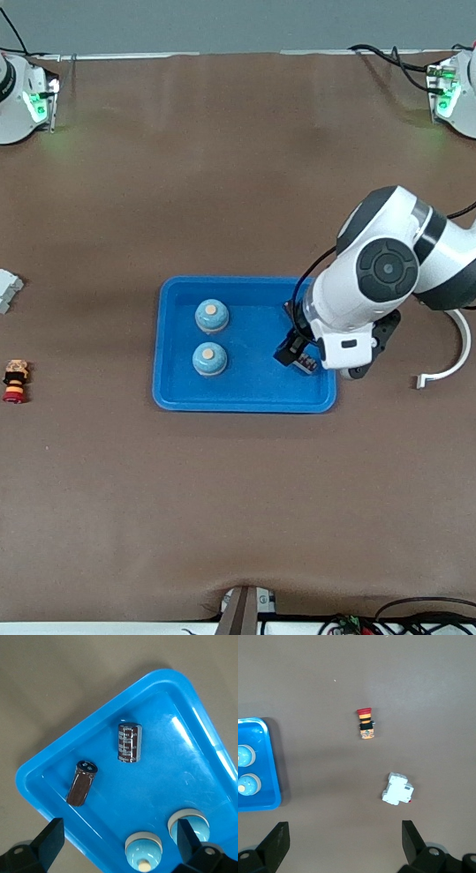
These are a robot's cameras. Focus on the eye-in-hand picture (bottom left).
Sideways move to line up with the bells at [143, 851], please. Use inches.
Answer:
right by 1 in
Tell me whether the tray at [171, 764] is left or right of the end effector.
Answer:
right
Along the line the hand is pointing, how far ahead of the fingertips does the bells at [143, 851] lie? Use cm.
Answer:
around 13 cm
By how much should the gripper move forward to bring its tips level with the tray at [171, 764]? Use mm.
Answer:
around 115 mm
